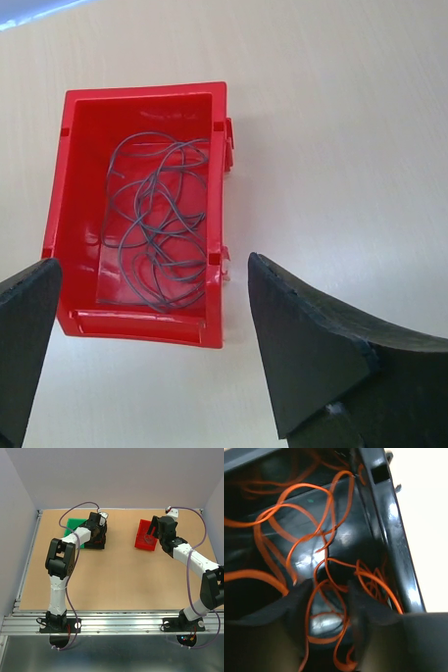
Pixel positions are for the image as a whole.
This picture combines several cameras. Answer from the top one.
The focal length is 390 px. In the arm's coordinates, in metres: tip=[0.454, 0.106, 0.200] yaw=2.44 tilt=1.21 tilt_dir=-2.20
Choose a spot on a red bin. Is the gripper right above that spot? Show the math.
Red bin: pixel (145, 325)
Spot straight below the gripper: (205, 306)
Gap right in the picture ~ -0.037 m
Gap up in the picture ~ -0.015 m
Picture right, in the arm's axes = (cos(yaw), sin(yaw)) = (cos(2.44), sin(2.44)) = (-0.764, 0.645)
Picture up, in the arm's axes = (-sin(yaw), cos(yaw)) = (-0.645, -0.764)
Move = gap right * picture right + gap up * picture up = -0.037 * (-0.764, 0.645) + (-0.015) * (-0.645, -0.764) = (0.038, -0.012) m
Target = tip + move = (0.454, 0.106) + (0.038, -0.012) = (0.492, 0.094) m
Distance to move = sqrt(0.038**2 + (-0.012)**2) = 0.040 m
Lined up (within 0.02 m)? 0.040 >= 0.02, so no
